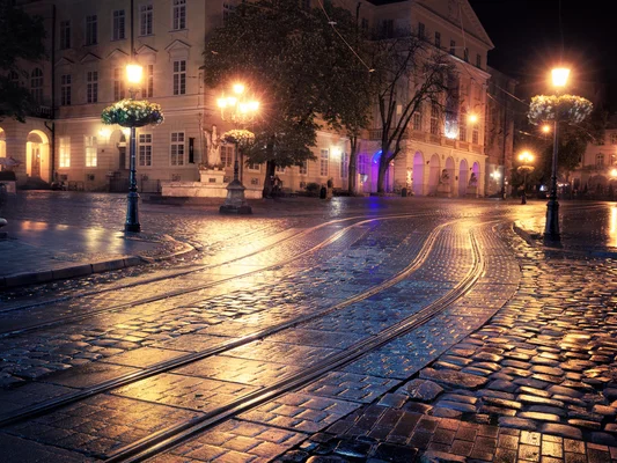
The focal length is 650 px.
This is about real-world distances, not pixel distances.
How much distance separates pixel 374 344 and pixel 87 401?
2.68 meters

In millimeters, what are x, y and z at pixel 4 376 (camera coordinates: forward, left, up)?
(5039, 2361, -1126)

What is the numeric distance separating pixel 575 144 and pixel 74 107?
54.3 m

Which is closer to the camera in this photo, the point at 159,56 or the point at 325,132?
the point at 159,56

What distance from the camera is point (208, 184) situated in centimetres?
3216

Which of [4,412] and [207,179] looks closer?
[4,412]

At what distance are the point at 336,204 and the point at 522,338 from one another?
31.1 metres

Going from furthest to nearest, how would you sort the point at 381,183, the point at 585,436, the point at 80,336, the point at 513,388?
the point at 381,183 → the point at 80,336 → the point at 513,388 → the point at 585,436

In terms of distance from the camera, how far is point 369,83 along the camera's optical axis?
39.4m

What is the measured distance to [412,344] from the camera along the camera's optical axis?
617cm

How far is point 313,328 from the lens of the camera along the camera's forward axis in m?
6.84

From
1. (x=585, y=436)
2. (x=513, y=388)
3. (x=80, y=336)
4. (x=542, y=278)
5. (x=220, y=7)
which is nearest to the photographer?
(x=585, y=436)

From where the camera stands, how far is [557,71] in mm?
17794

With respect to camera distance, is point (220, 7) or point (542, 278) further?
point (220, 7)

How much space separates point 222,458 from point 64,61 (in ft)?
170

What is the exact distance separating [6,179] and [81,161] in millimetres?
10744

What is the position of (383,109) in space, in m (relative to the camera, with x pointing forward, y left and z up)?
(54.31, -6.24, 10.13)

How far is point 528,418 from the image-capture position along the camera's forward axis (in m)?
4.20

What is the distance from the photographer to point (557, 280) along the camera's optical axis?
35.0 feet

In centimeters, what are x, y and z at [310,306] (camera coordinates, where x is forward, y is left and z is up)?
(812, -3, -93)

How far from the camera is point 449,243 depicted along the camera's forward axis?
16580mm

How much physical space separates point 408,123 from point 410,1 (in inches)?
412

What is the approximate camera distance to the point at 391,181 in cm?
6127
